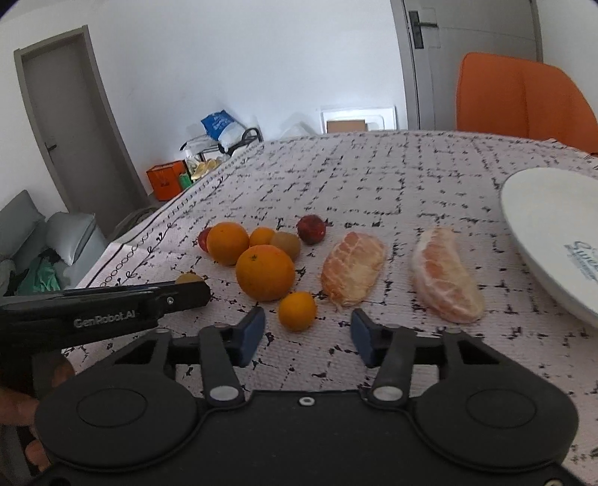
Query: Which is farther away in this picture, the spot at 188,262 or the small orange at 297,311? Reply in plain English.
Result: Looks like the spot at 188,262.
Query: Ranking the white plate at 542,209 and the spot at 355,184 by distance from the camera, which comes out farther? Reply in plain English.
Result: The spot at 355,184 is the more distant one.
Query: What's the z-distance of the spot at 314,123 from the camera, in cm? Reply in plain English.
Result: Its depth is about 171.3 centimeters.
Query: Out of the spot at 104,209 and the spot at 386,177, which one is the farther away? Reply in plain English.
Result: Farther: the spot at 104,209
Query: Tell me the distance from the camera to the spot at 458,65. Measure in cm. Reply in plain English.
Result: The camera is 114.7 centimeters from the spot at 458,65.
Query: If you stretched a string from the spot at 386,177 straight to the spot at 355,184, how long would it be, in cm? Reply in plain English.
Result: Close to 3.9 centimeters.
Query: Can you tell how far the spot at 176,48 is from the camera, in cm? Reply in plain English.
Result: About 154.3 centimeters from the camera.
